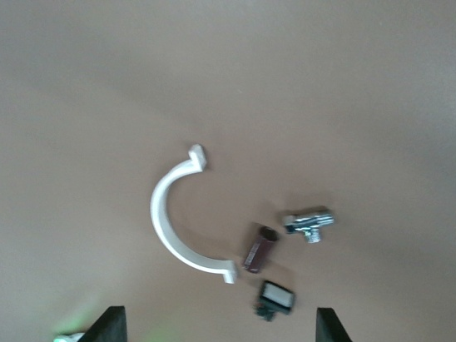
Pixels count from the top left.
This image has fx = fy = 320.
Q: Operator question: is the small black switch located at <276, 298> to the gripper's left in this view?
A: No.
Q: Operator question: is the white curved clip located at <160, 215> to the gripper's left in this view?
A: Yes.
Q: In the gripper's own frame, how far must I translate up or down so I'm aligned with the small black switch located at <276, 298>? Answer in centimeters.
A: 9.7cm down.
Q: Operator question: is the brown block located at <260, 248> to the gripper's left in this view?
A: No.
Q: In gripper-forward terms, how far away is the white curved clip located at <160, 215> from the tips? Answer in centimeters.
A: 28.7cm.
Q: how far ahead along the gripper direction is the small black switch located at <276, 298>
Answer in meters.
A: 0.283m.
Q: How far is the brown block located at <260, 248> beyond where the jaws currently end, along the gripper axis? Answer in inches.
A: 10.3in.
